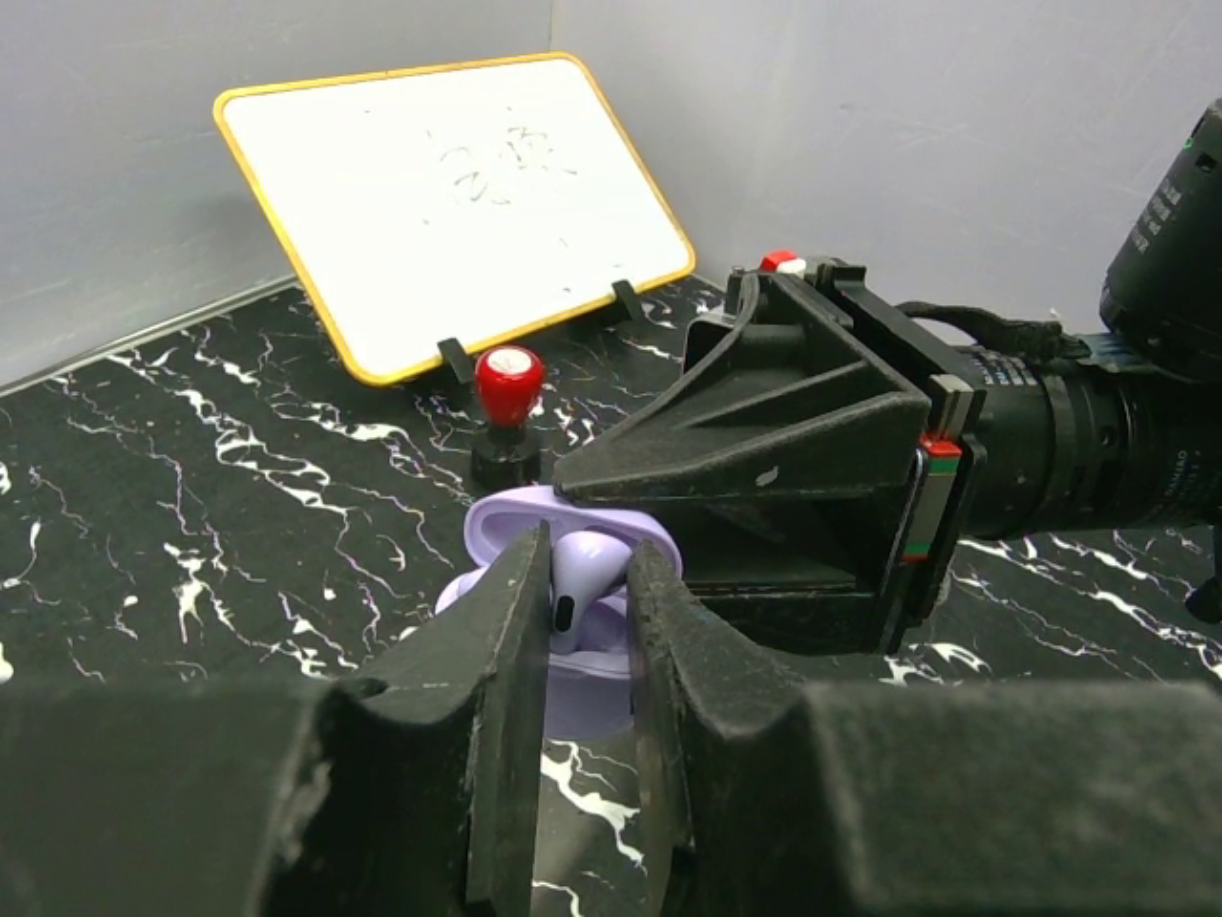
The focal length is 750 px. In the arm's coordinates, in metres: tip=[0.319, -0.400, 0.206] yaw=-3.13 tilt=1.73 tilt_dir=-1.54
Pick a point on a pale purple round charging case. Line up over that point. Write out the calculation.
Pale purple round charging case: pixel (587, 679)
Spot straight below the gripper: (532, 907)
Gap right in the picture ≈ 0.002 m
Gap up in the picture ≈ -0.019 m, after correcting for the viewing angle (in raw pixels, the point is above the landing spot)
Picture right, in the arm's axes = (cos(yaw), sin(yaw)) = (cos(-3.13), sin(-3.13)) = (-1.000, -0.012)
Picture up, in the arm's axes = (-sin(yaw), cos(yaw)) = (0.012, -1.000)
Move = gap right × picture right + gap up × picture up = 0.002 × (-1.000, -0.012) + (-0.019) × (0.012, -1.000) = (-0.002, 0.019) m
Target = tip + move = (0.319, -0.400) + (-0.002, 0.019) = (0.317, -0.381) m
Length of the move = √((-0.002)² + 0.019²) = 0.019 m
Lined up before the move (within 0.02 m)? 0.019 < 0.02, so yes
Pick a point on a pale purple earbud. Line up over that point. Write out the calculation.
Pale purple earbud: pixel (587, 558)
Spot straight below the gripper: (532, 907)
Gap right in the picture ≈ -0.001 m
Gap up in the picture ≈ -0.007 m, after correcting for the viewing angle (in raw pixels, the point is above the landing spot)
Picture right, in the arm's axes = (cos(yaw), sin(yaw)) = (cos(-3.13), sin(-3.13)) = (-1.000, -0.012)
Picture up, in the arm's axes = (-sin(yaw), cos(yaw)) = (0.012, -1.000)
Move = gap right × picture right + gap up × picture up = -0.001 × (-1.000, -0.012) + (-0.007) × (0.012, -1.000) = (0.001, 0.007) m
Target = tip + move = (0.319, -0.400) + (0.001, 0.007) = (0.320, -0.393) m
Length of the move = √(0.001² + 0.007²) = 0.007 m
Lined up before the move (within 0.02 m)? 0.007 < 0.02, so yes
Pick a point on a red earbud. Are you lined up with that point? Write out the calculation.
Red earbud: pixel (506, 371)
Spot straight below the gripper: (532, 907)
Gap right in the picture ≈ -0.034 m
Gap up in the picture ≈ 0.221 m
Picture right, in the arm's axes = (cos(yaw), sin(yaw)) = (cos(-3.13), sin(-3.13)) = (-1.000, -0.012)
Picture up, in the arm's axes = (-sin(yaw), cos(yaw)) = (0.012, -1.000)
Move = gap right × picture right + gap up × picture up = -0.034 × (-1.000, -0.012) + 0.221 × (0.012, -1.000) = (0.037, -0.221) m
Target = tip + move = (0.319, -0.400) + (0.037, -0.221) = (0.356, -0.621) m
Length of the move = √(0.037² + (-0.221)²) = 0.224 m
Lined up (within 0.02 m)? 0.224 ≥ 0.02, so no
